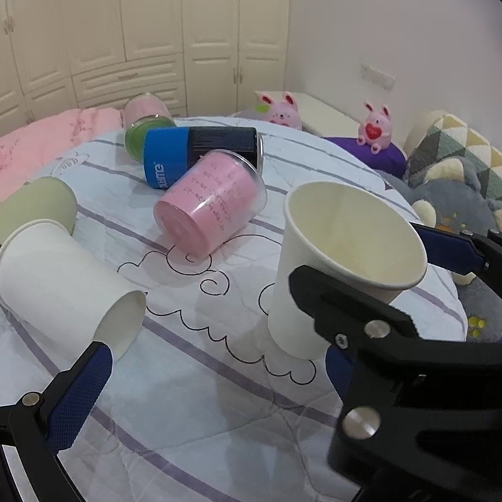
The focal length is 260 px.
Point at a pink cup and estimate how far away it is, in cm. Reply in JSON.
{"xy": [217, 198], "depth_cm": 17.3}
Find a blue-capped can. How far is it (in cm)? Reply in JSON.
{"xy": [172, 150], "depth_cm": 21.6}
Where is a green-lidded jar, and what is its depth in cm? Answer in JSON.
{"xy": [146, 112], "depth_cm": 25.8}
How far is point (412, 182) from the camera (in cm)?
61.4
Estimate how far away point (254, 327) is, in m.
0.164
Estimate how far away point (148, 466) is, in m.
0.107
